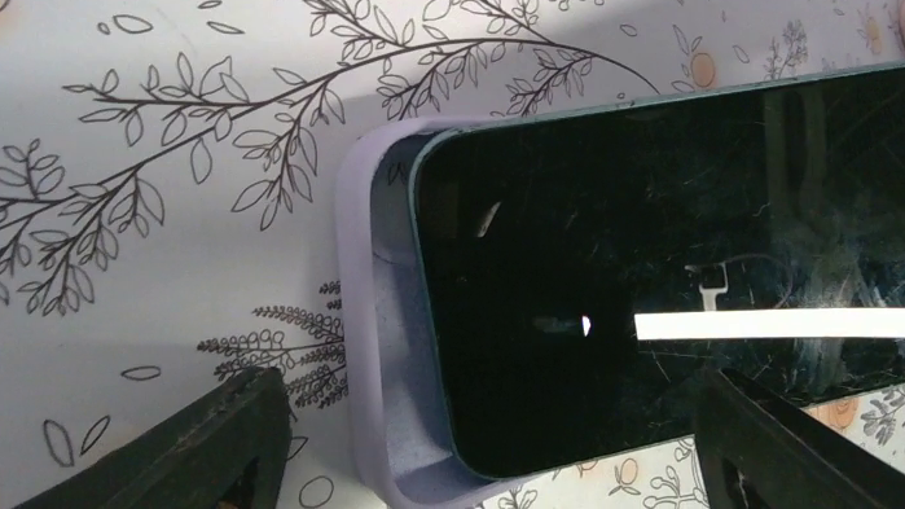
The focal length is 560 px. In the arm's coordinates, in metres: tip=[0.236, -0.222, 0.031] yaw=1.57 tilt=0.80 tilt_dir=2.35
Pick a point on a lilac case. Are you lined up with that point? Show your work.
Lilac case: pixel (413, 470)
Going straight down, the gripper lands at: (460, 387)
Gap right in the picture ~ -0.002 m
Gap up in the picture ~ -0.019 m
Picture right, in the arm's axes = (cos(yaw), sin(yaw)) = (cos(1.57), sin(1.57)) = (0.001, 1.000)
Picture up, in the arm's axes = (-sin(yaw), cos(yaw)) = (-1.000, 0.001)
Move = gap right * picture right + gap up * picture up = -0.002 * (0.001, 1.000) + (-0.019) * (-1.000, 0.001) = (0.019, -0.002) m
Goal = tip + move = (0.236, -0.222) + (0.019, -0.002) = (0.255, -0.224) m
Length of the move = sqrt(0.019**2 + (-0.002)**2) = 0.019 m
Lined up (within 0.02 m)? 0.019 < 0.02, so yes
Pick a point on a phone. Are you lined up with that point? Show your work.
Phone: pixel (741, 198)
Going straight down, the gripper lands at: (460, 387)
Gap right in the picture ~ 0.047 m
Gap up in the picture ~ 0.035 m
Picture right, in the arm's axes = (cos(yaw), sin(yaw)) = (cos(1.57), sin(1.57)) = (0.001, 1.000)
Picture up, in the arm's axes = (-sin(yaw), cos(yaw)) = (-1.000, 0.001)
Move = gap right * picture right + gap up * picture up = 0.047 * (0.001, 1.000) + 0.035 * (-1.000, 0.001) = (-0.035, 0.047) m
Goal = tip + move = (0.236, -0.222) + (-0.035, 0.047) = (0.201, -0.175) m
Length of the move = sqrt((-0.035)**2 + 0.047**2) = 0.059 m
Lined up (within 0.02 m)? 0.059 >= 0.02, so no
